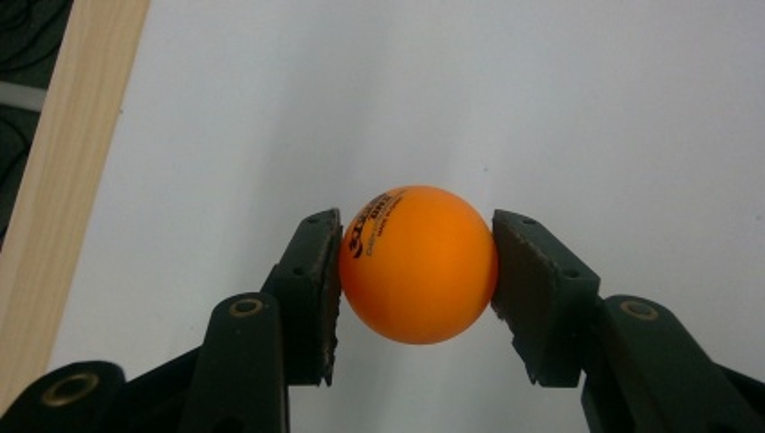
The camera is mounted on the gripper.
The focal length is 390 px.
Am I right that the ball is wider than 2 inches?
no

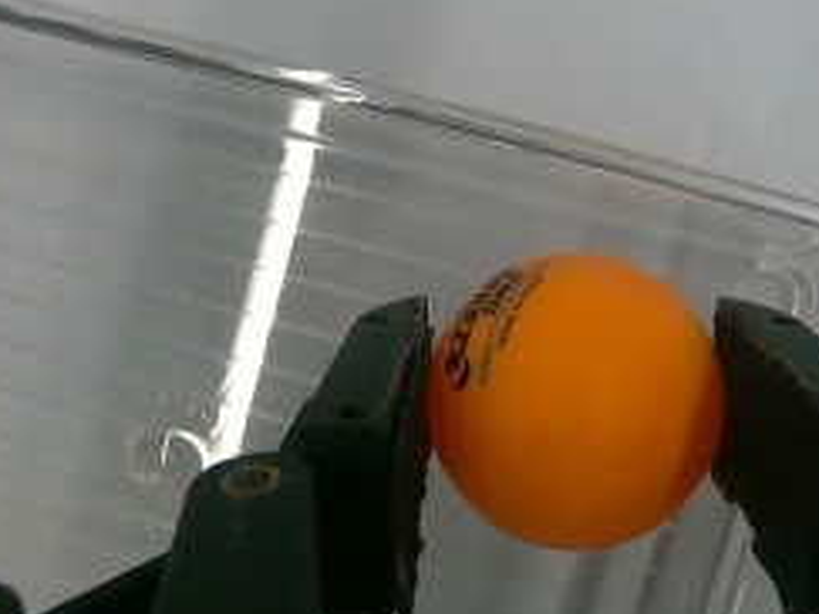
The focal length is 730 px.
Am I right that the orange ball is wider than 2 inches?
no

